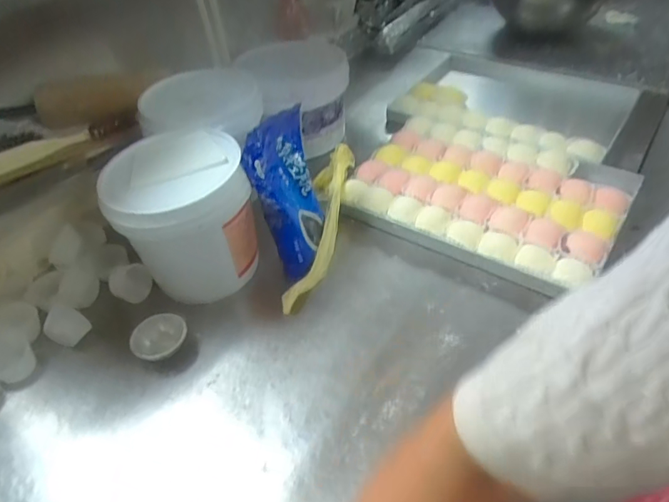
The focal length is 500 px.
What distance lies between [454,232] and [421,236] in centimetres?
4.9

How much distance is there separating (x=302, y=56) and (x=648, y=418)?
0.678m

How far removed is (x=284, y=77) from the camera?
0.836m

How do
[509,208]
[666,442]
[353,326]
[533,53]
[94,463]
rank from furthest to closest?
1. [533,53]
2. [509,208]
3. [353,326]
4. [94,463]
5. [666,442]

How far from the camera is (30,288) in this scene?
2.411ft

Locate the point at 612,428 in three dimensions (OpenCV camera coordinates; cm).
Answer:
(12.6, 8.0, 22.6)

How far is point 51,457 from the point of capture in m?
0.590

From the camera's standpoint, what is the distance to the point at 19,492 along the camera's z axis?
1.841ft

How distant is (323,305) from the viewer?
28.04 inches

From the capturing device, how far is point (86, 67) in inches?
41.12

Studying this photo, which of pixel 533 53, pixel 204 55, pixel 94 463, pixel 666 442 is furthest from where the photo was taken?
pixel 533 53

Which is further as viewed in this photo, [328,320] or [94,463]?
[328,320]

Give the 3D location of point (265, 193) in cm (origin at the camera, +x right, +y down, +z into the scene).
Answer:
(-9.2, -7.7, 67.1)

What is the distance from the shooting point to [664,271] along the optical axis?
20.1cm

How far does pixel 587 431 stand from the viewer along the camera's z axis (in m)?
0.235

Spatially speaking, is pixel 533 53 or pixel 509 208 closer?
pixel 509 208

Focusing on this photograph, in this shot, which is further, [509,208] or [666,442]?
[509,208]

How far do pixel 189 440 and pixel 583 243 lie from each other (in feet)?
1.930

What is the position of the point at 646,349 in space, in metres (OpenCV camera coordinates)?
(0.129, 0.041, 0.208)

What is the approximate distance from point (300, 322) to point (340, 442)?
178 mm

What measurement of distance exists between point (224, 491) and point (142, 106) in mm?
541

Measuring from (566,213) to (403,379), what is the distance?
0.357m

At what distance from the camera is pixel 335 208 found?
793mm
